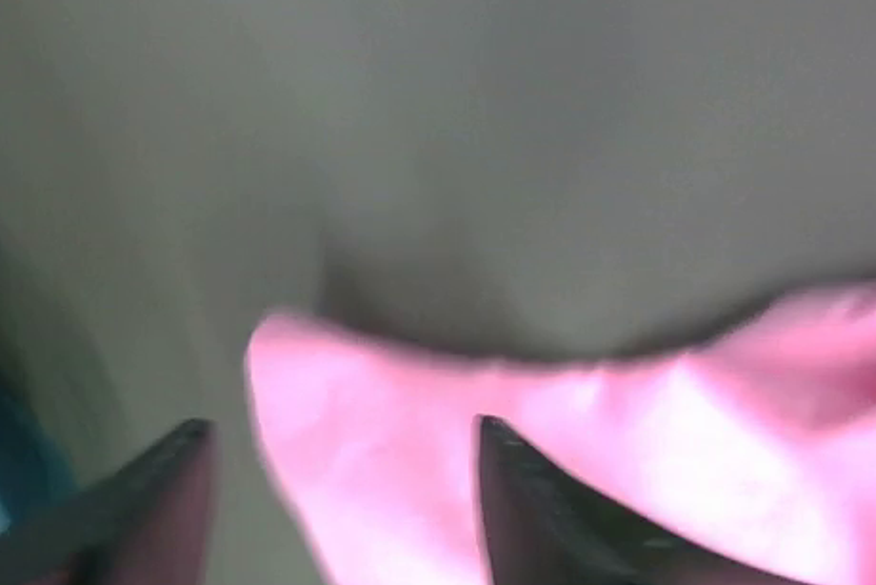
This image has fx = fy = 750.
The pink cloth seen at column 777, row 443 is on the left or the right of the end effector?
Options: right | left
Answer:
right
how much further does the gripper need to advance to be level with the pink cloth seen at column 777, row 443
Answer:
2.4 centimeters
